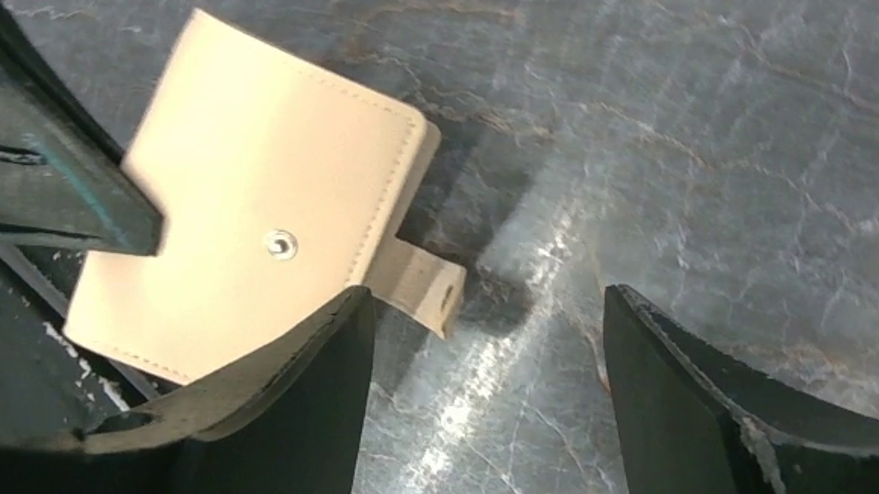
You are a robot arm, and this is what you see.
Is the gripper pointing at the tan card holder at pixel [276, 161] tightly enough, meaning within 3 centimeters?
no
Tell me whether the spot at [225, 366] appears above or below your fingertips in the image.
below
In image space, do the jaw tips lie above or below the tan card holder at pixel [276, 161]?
below
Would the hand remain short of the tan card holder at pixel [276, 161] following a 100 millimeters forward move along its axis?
no
